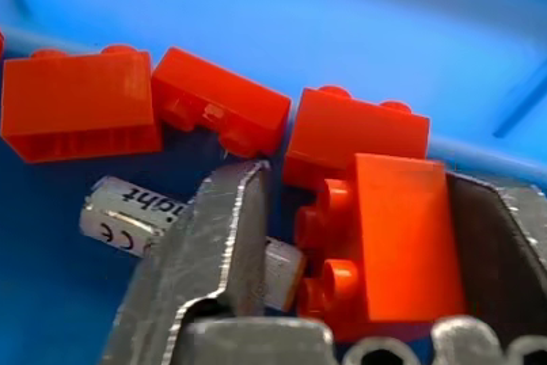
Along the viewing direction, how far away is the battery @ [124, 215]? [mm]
About 112 mm.
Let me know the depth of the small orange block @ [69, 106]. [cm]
About 11.7 cm.
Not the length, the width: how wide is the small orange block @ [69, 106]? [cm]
About 3.1 cm.
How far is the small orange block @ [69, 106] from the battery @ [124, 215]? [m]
About 0.027 m.
